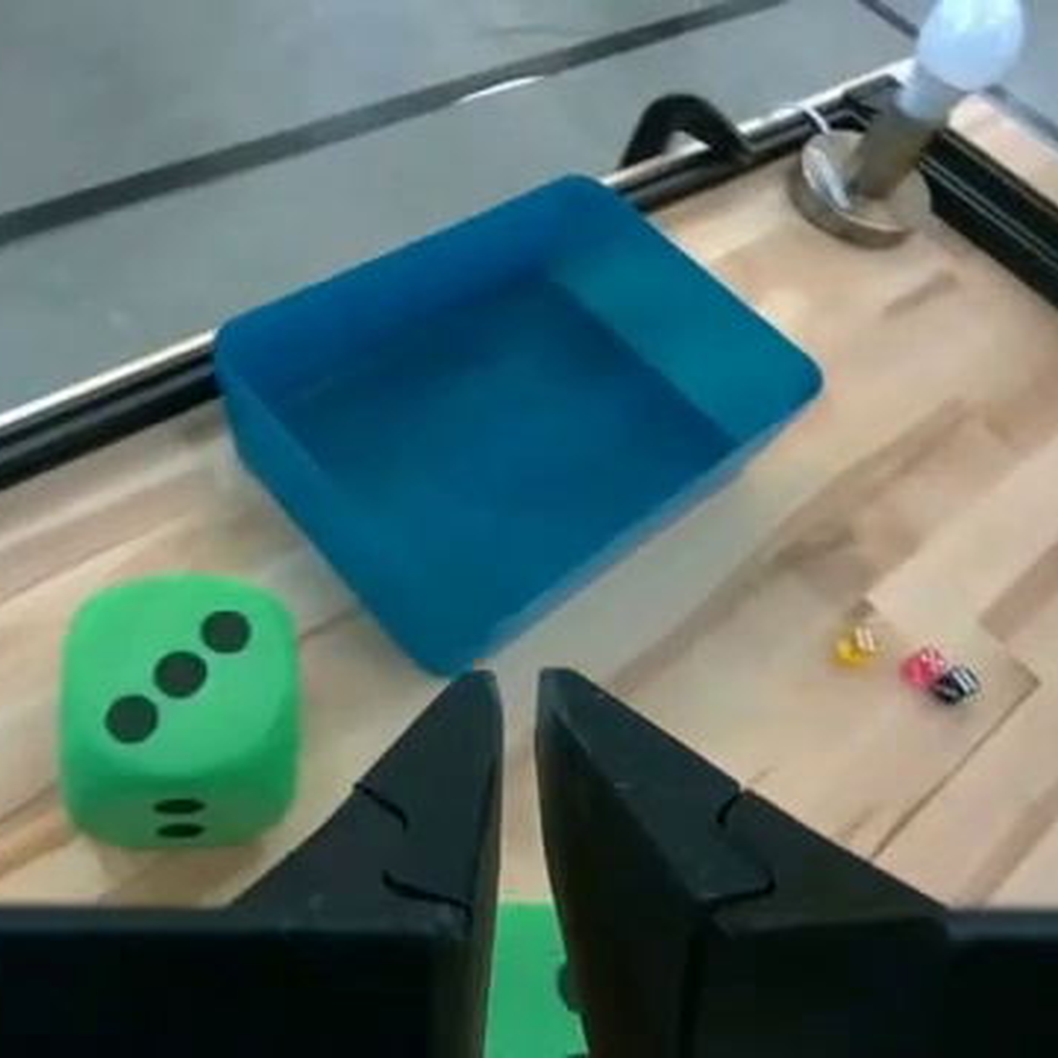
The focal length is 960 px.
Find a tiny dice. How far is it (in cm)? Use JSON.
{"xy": [959, 686], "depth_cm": 46.1}
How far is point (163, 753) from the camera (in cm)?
30.7
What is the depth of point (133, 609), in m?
0.332
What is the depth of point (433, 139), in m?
2.047
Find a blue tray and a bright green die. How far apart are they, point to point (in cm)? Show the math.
Blue tray: at (501, 395), depth ≈ 51.7 cm
Bright green die: at (180, 686), depth ≈ 31.9 cm
Offset in the image plane ≈ 17.5 cm
Depth offset = 51.7 − 31.9 = 19.8 cm
Distance = √(offset in the image plane² + depth offset²) = √(17.5² + 19.8²) = 26.4 cm
